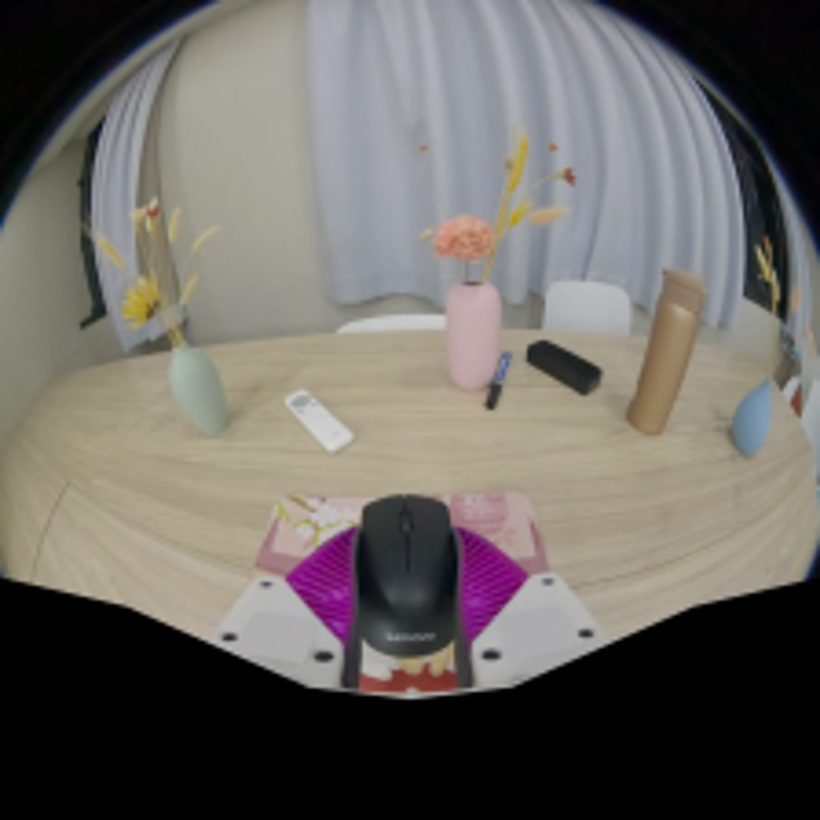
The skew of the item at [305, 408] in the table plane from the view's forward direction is 38 deg.
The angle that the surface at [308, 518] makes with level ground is 1 deg.
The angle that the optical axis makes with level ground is 37 deg.
